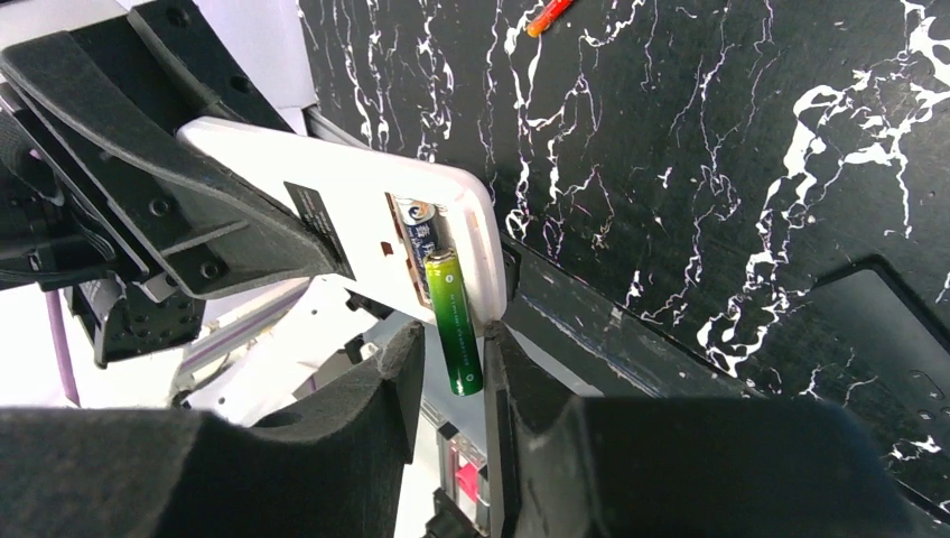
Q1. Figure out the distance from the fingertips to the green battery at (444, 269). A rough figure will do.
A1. 3 cm

